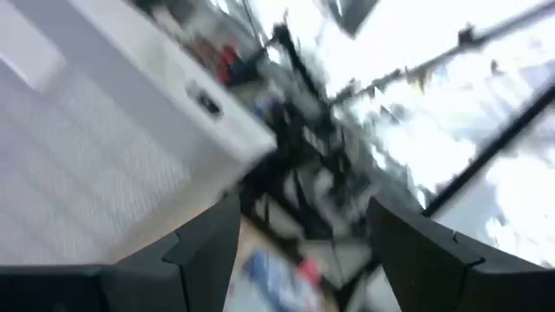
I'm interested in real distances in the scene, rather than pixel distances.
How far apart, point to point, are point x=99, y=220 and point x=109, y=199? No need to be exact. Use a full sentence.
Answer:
The straight-line distance between point x=99, y=220 and point x=109, y=199 is 16 mm.
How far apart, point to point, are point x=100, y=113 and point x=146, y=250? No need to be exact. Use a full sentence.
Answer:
The straight-line distance between point x=100, y=113 and point x=146, y=250 is 116 mm.
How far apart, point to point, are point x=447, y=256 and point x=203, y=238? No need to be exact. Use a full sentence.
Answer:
The straight-line distance between point x=447, y=256 and point x=203, y=238 is 58 mm.
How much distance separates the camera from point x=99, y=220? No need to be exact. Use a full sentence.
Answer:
Seen from the camera, point x=99, y=220 lies at a depth of 165 mm.
